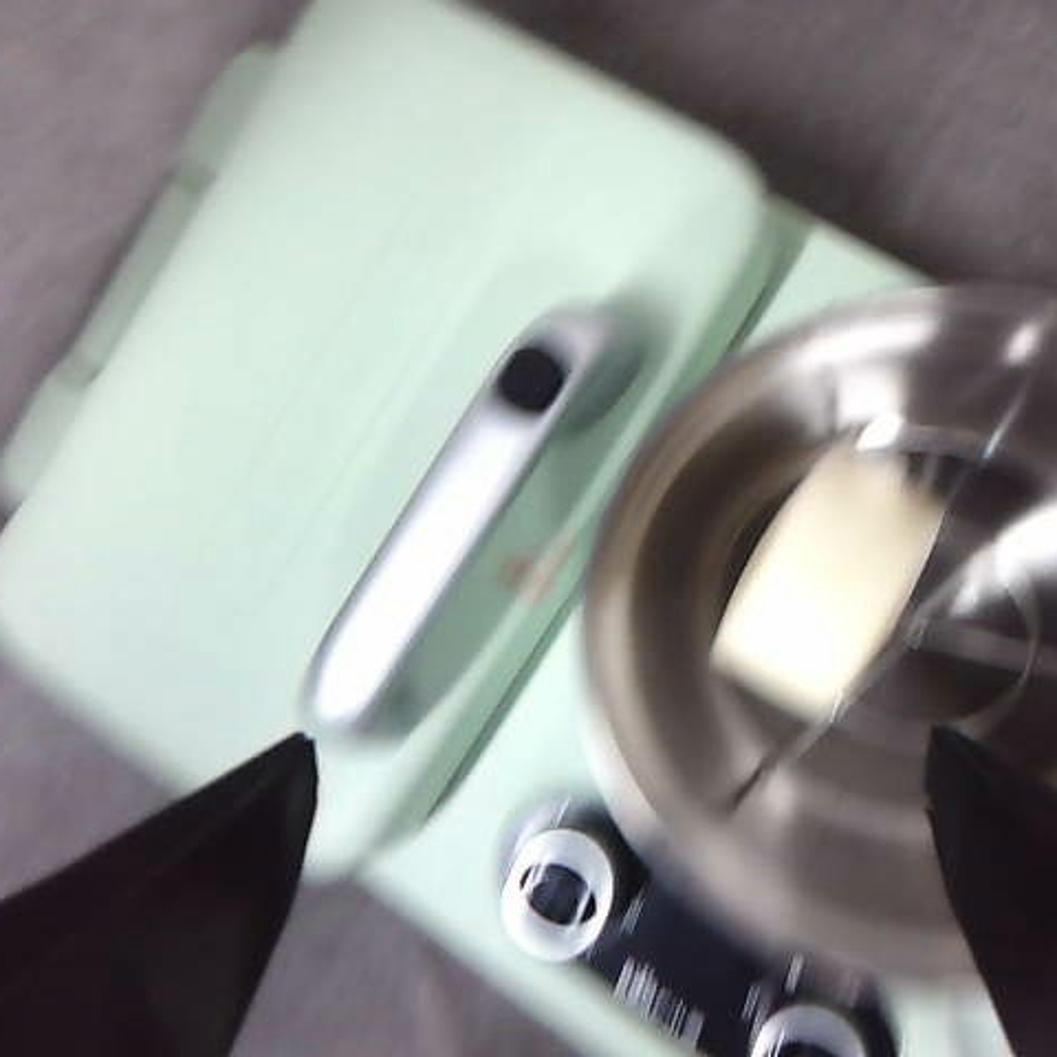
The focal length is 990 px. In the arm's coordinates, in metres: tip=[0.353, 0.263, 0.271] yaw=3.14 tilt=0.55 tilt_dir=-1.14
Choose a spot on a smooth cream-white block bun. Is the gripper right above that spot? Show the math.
Smooth cream-white block bun: at (826, 575)
Where the gripper would land: (749, 709)
Error right in the picture ≈ 0.020 m
Error up in the picture ≈ 0.032 m
Picture right, in the arm's axes = (cos(yaw), sin(yaw)) = (cos(3.14), sin(3.14)) = (-1.000, 0.002)
Picture up, in the arm's axes = (-sin(yaw), cos(yaw)) = (-0.002, -1.000)
Move = error right * picture right + error up * picture up = 0.020 * (-1.000, 0.002) + 0.032 * (-0.002, -1.000) = (-0.020, -0.032) m
New position = tip + move = (0.353, 0.263) + (-0.020, -0.032) = (0.333, 0.231) m
Distance to move = sqrt((-0.020)^2 + (-0.032)^2) = 0.038 m
Lined up (within 0.02 m)? 0.038 >= 0.02, so no
